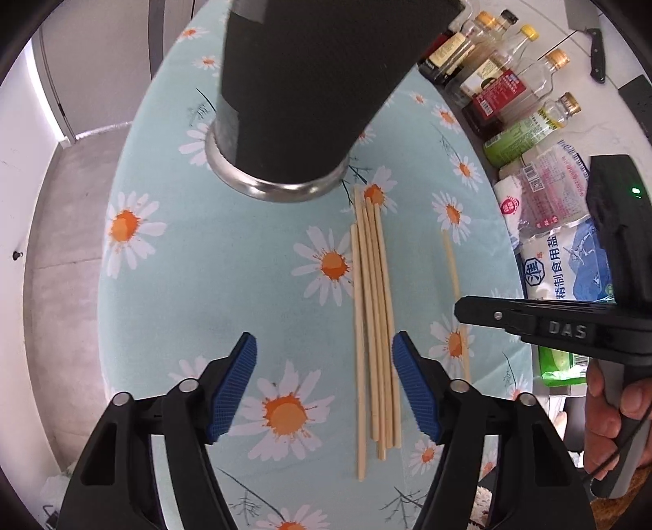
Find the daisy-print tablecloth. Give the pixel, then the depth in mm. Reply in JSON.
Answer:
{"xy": [203, 285], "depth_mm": 139}

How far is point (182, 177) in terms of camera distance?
0.147 m

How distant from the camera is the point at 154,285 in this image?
0.416ft

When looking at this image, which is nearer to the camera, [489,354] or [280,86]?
[280,86]

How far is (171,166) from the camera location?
146 mm

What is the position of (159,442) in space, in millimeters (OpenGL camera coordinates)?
(-103, -104, -102)

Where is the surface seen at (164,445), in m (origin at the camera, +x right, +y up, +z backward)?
(-0.101, -0.106, -0.103)

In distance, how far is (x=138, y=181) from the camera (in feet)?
0.439

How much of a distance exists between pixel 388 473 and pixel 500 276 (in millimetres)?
244

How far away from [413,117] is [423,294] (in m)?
0.231

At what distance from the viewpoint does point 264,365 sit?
0.462 ft

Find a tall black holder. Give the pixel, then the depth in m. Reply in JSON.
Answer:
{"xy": [309, 82], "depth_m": 0.086}

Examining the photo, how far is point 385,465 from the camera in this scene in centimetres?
14.9

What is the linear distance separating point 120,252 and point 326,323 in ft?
0.481

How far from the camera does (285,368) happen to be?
5.70 inches

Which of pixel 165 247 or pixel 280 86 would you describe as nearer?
pixel 280 86

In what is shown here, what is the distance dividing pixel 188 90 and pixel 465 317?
12.12 inches

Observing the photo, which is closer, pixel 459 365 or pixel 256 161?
pixel 256 161

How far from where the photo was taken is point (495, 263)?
252 millimetres
